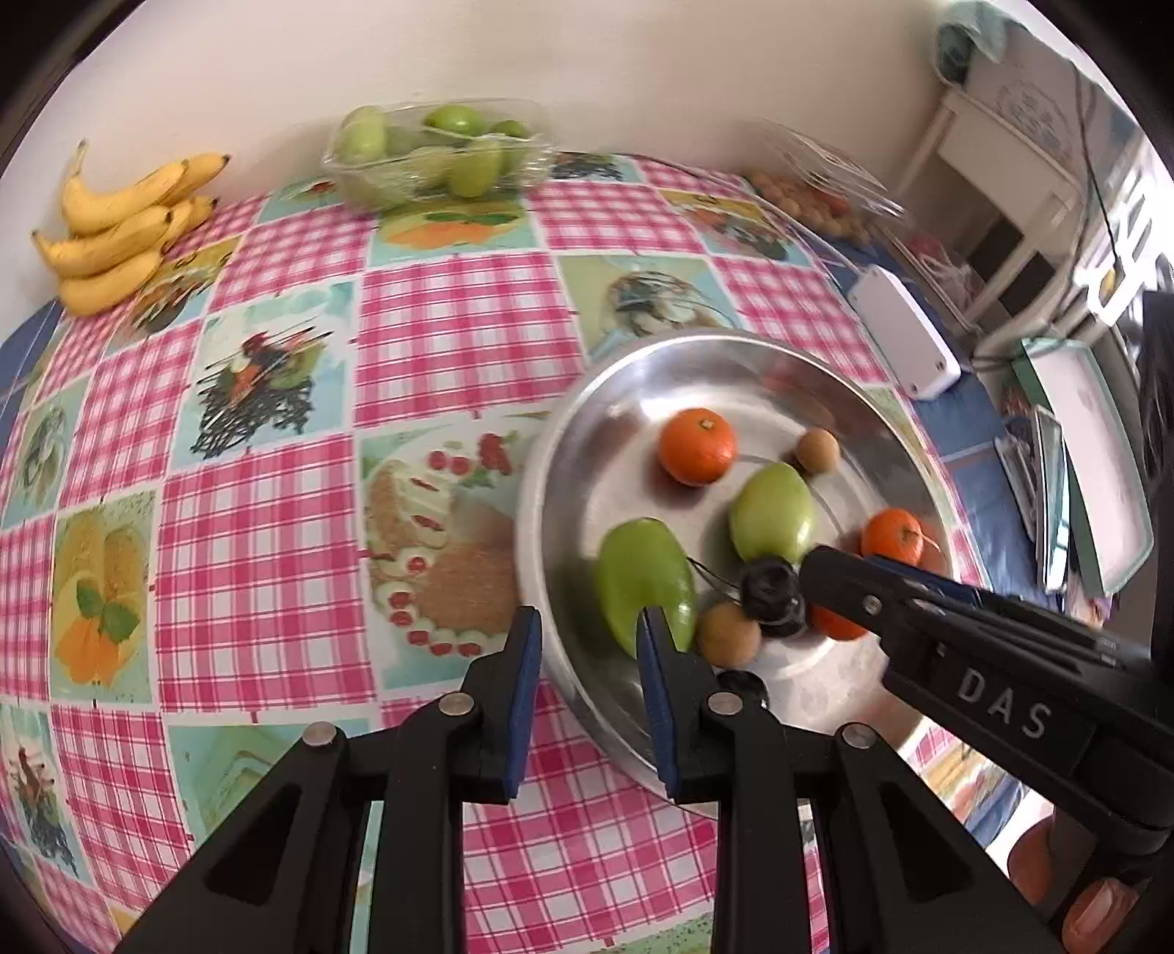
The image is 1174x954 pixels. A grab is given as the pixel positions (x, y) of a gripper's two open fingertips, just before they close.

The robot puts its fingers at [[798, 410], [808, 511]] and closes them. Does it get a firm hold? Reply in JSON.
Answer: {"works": false, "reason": "blocked"}

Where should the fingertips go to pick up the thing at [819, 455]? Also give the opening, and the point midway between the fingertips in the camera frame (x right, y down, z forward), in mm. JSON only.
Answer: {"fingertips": [[783, 427], [835, 492]], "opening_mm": 47, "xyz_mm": [126, -25, 229]}

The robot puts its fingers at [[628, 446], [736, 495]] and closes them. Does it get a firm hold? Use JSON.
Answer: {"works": true}

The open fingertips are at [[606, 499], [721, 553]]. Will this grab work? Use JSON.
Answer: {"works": false, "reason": "misses"}

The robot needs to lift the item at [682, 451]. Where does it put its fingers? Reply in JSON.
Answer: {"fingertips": [[640, 423], [735, 495]]}

